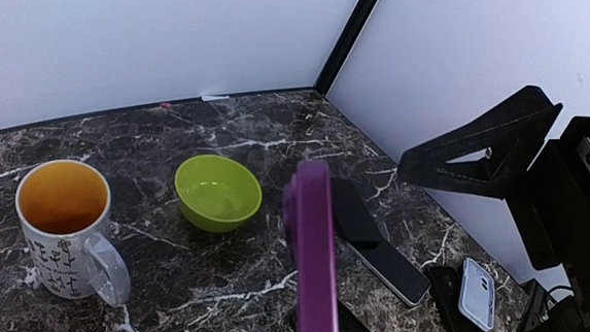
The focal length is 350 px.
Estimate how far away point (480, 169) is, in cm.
17.3
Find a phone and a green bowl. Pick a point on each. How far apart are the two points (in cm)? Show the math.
Phone: at (409, 284), depth ≈ 50.0 cm
Green bowl: at (219, 193), depth ≈ 47.3 cm
Offset across the image ≈ 30.7 cm
Depth offset = 50.0 − 47.3 = 2.7 cm
Straight-line distance = √(offset across the image² + depth offset²) = √(30.7² + 2.7²) = 30.8 cm
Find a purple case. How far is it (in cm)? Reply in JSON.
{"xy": [308, 209], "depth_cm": 7.5}
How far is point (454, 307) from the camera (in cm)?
49.9
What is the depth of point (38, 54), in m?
0.376
